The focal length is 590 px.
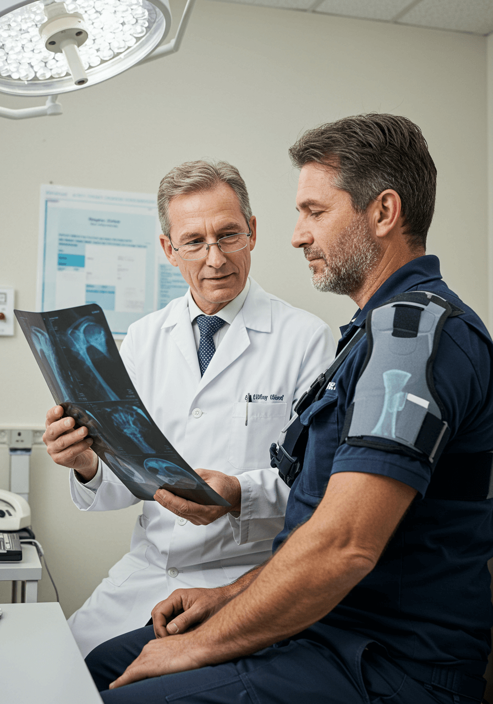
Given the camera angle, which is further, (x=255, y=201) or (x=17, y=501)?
(x=255, y=201)

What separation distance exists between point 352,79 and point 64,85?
183 centimetres

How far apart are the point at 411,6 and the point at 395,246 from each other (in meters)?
1.87

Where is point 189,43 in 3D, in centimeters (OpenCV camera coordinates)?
(-23, -122, 235)

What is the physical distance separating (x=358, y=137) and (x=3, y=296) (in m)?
1.50

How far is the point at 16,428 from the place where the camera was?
213cm

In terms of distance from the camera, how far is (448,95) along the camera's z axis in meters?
2.64

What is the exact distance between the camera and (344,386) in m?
0.91

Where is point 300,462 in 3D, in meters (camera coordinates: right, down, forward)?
(0.10, 0.20, 1.08)

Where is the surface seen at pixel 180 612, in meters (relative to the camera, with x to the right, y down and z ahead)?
(-0.14, 0.55, 1.25)

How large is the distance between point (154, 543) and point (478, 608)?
0.88 meters

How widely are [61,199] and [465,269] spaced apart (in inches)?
68.1

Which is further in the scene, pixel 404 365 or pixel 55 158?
pixel 55 158

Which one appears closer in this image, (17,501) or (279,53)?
(17,501)

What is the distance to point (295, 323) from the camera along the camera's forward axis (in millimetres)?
1702

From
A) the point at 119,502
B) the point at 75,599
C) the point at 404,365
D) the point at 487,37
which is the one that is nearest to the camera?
the point at 404,365

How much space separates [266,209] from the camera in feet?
7.96

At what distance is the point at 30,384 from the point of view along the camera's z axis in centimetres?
217

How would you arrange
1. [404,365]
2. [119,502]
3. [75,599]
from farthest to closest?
[75,599] → [119,502] → [404,365]

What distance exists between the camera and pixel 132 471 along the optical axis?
1.11 metres

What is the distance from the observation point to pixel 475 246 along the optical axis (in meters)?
2.66

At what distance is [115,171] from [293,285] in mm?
830

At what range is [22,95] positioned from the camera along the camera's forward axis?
101 cm
